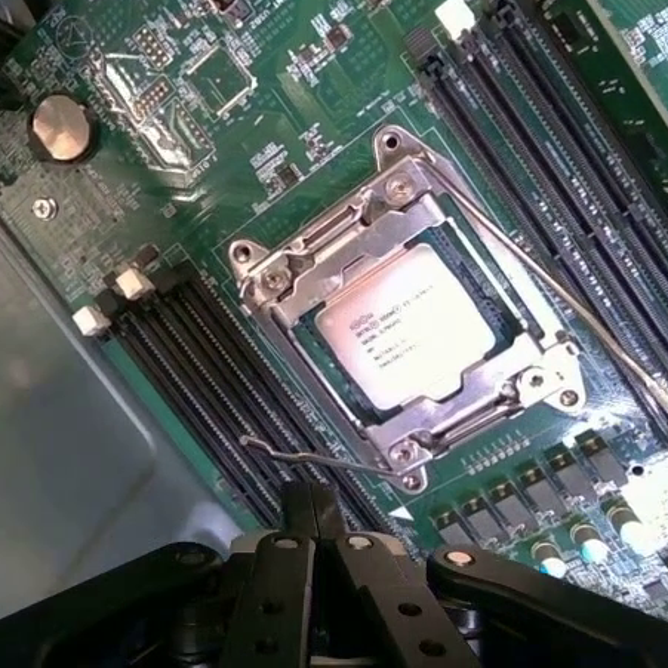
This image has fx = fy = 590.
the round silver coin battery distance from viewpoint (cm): 18.6
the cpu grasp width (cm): 4.3
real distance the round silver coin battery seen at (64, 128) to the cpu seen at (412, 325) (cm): 12.6
